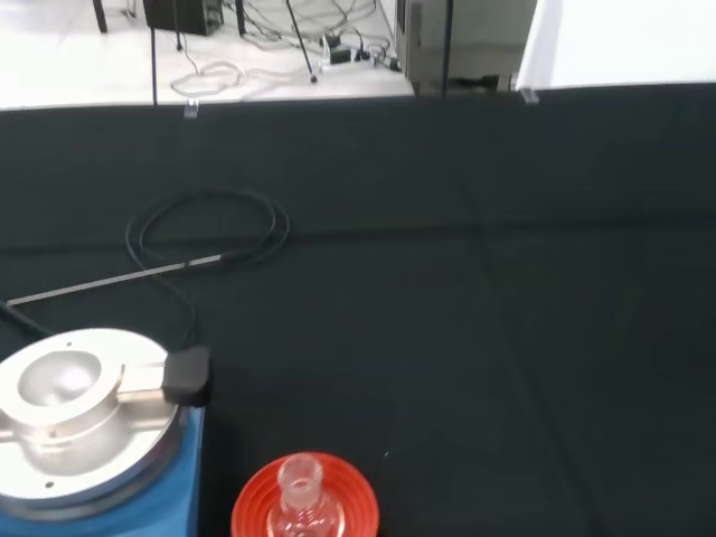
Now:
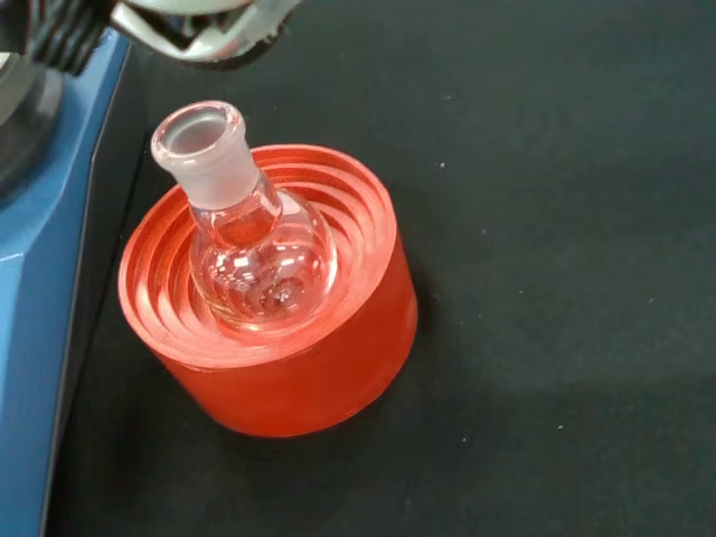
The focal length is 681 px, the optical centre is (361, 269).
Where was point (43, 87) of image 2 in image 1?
[179, 415]
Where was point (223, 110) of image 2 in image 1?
[308, 460]
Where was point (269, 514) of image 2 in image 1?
out of view
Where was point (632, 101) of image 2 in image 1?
[483, 420]
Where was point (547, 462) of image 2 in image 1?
out of view
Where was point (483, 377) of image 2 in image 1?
out of view
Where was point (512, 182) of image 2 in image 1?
[422, 467]
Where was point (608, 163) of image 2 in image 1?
[470, 460]
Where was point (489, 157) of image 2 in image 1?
[409, 449]
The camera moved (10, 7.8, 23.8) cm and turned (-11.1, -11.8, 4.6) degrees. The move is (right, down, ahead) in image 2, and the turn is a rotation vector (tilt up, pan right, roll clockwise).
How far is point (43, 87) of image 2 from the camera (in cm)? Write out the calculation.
Same point in image 1: (179, 415)
Lens distortion: small
Corrected for the turn = (179, 415) rotated by (11.1, 11.8, -4.6) degrees = (332, 286)
Shift in x = 332 - 43 = 289 px
Pixels from centre = 332 - 361 = -29 px
Depth = (focal length * move right - pixels from centre * move ahead) / shift = (681 * 10 - (-29) * 23.8) / 289 = (6810 - (-690.2)) / 289 = 7500.2 / 289 = 26.0 cm
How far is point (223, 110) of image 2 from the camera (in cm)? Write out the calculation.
Same point in image 1: (308, 460)
Lens distortion: small
Corrected for the turn = (308, 460) rotated by (11.1, 11.8, -4.6) degrees = (458, 322)
Shift in x = 458 - 223 = 235 px
Pixels from centre = 458 - 361 = 97 px
Depth = (focal length * move right - pixels from centre * move ahead) / shift = (681 * 10 - 97 * 23.8) / 235 = (6810 - 2308.6) / 235 = 4501.4 / 235 = 19.2 cm
